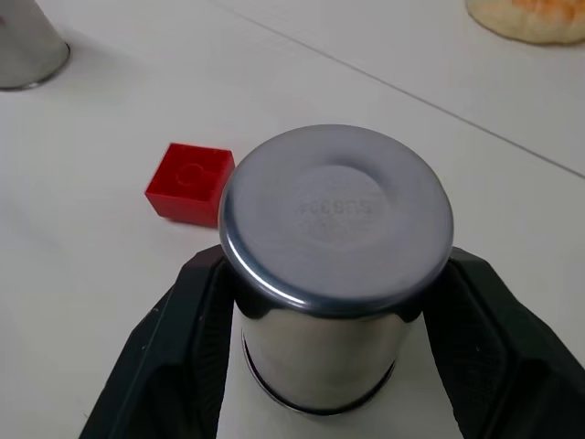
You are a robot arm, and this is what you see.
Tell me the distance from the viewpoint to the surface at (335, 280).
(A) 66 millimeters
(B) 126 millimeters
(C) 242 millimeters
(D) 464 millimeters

A

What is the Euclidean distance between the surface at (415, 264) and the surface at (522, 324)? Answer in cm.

2.1 centimeters

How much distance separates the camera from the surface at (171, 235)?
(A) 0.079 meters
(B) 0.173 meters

B

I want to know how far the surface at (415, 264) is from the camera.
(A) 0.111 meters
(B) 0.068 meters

B

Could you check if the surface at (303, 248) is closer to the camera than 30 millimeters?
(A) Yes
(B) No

B

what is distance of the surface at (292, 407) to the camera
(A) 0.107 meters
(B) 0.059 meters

A

